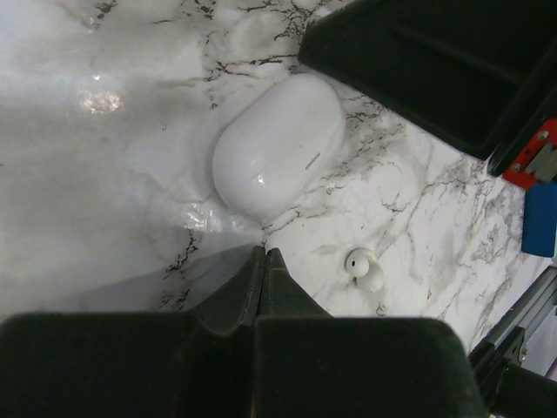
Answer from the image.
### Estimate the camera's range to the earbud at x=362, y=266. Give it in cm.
19.0

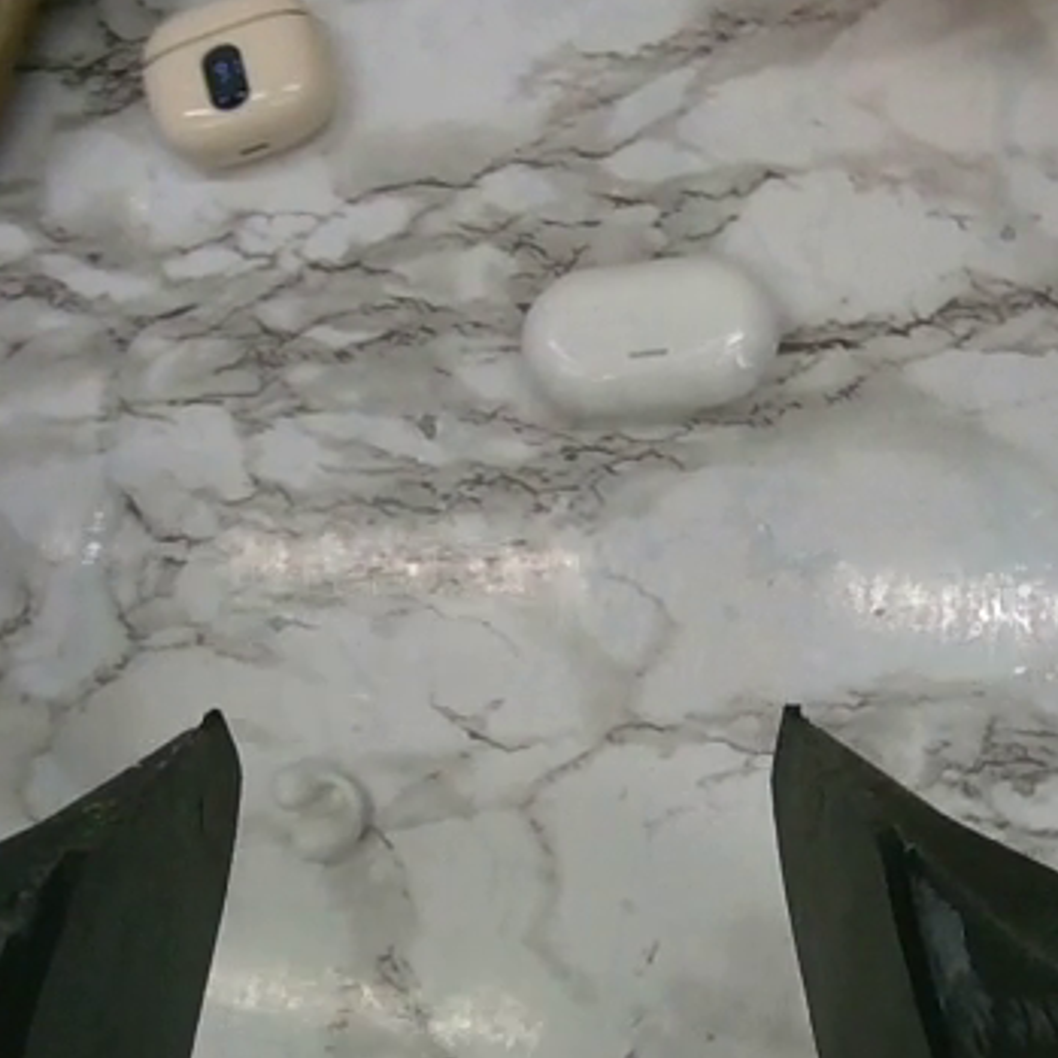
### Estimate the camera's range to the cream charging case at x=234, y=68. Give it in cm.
32.9

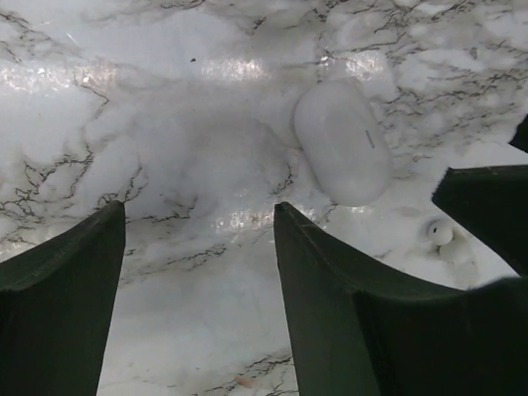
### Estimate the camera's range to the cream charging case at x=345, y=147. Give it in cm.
19.0

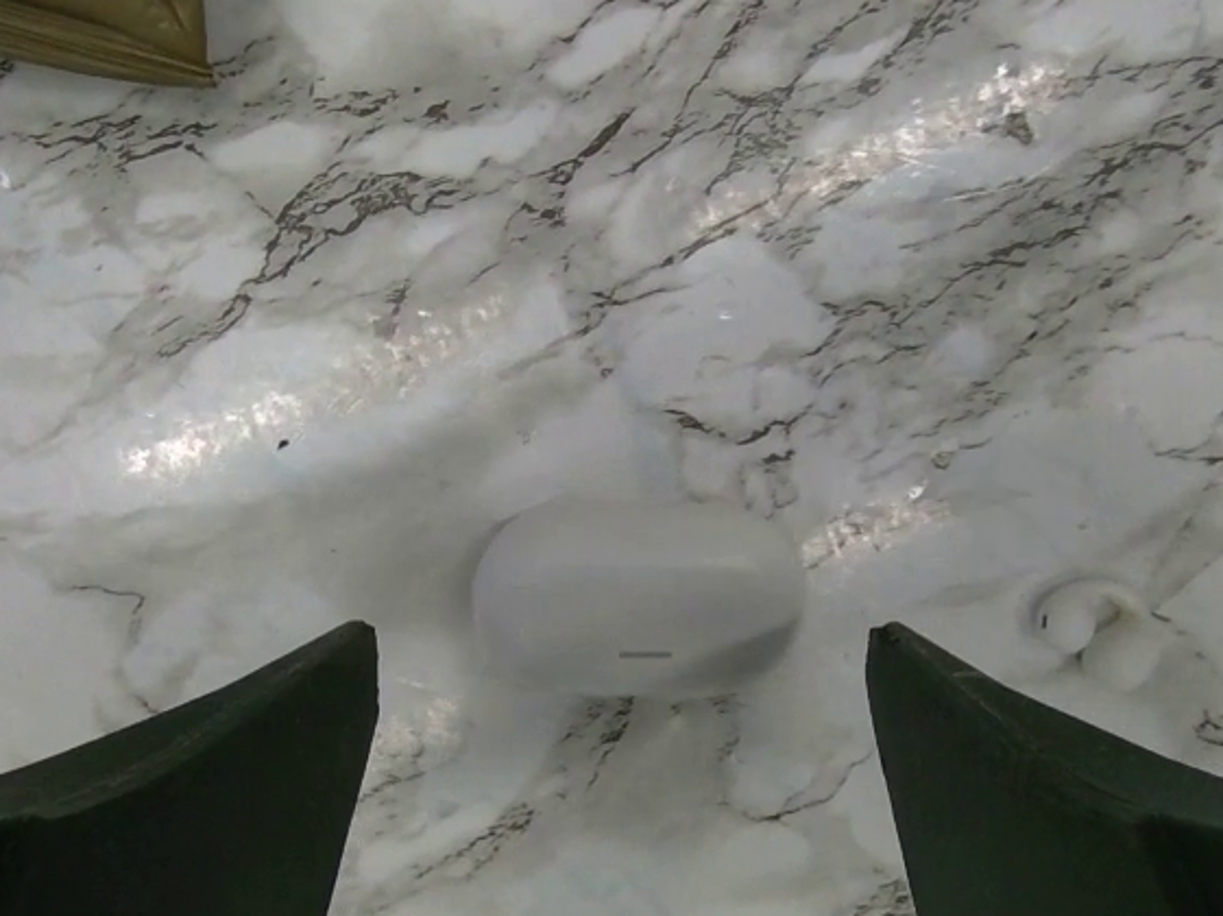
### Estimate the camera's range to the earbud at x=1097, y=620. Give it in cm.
19.2

